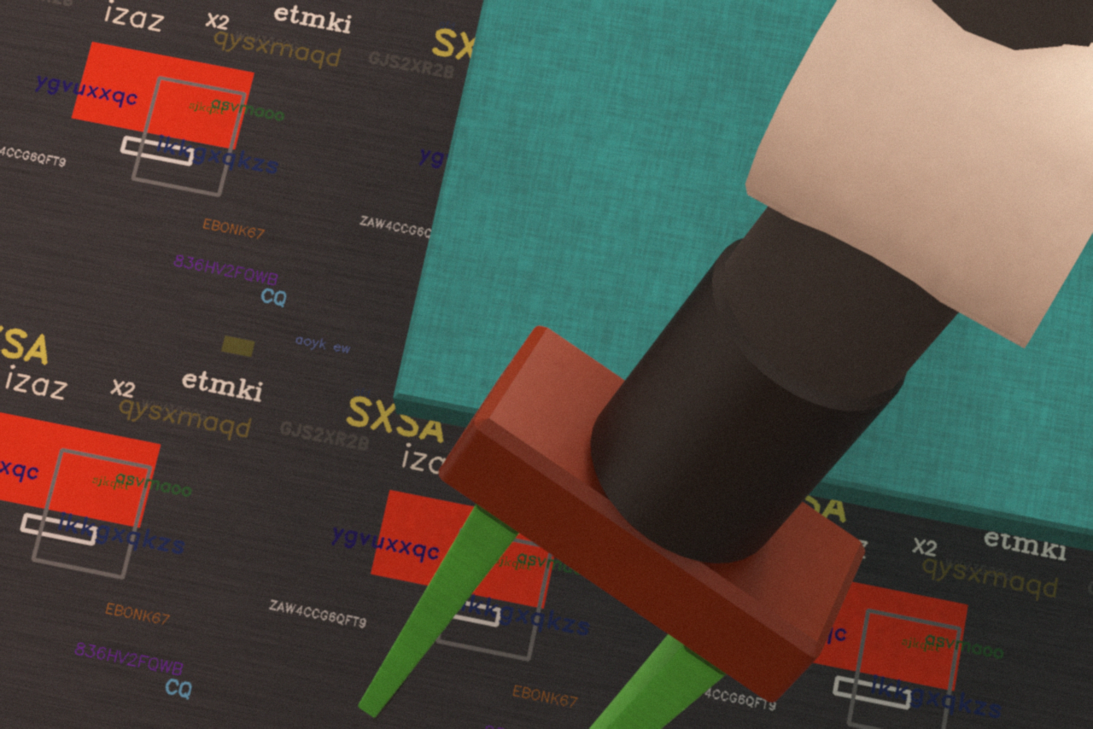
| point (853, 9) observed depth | 0.642 metres. |
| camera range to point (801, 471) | 0.723 metres. |
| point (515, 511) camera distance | 0.764 metres. |
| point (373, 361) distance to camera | 2.043 metres. |
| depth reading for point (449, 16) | 2.124 metres. |
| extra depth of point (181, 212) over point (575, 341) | 0.954 metres. |
